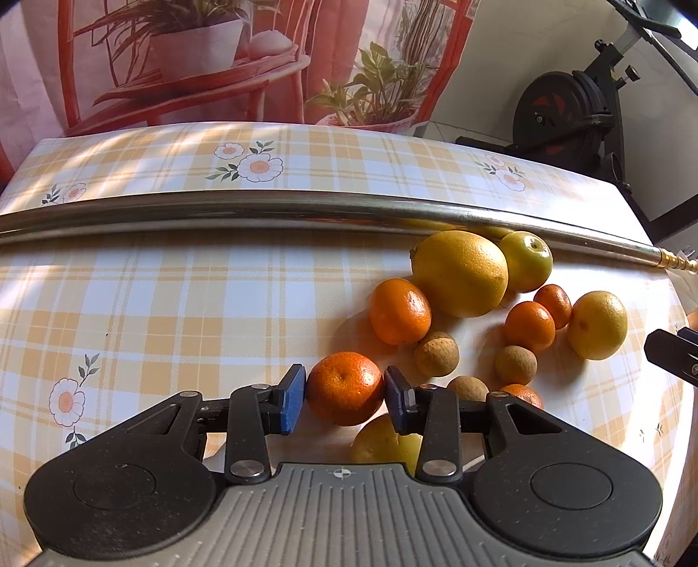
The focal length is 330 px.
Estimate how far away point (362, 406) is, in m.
0.142
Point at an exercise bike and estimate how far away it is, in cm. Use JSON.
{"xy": [568, 124], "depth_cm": 80.9}
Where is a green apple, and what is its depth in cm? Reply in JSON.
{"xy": [527, 253], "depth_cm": 20.8}
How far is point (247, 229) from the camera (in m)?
0.221
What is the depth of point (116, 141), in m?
0.256
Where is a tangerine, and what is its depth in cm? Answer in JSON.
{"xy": [345, 388], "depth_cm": 14.4}
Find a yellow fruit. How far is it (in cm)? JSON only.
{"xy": [459, 268], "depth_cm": 17.8}
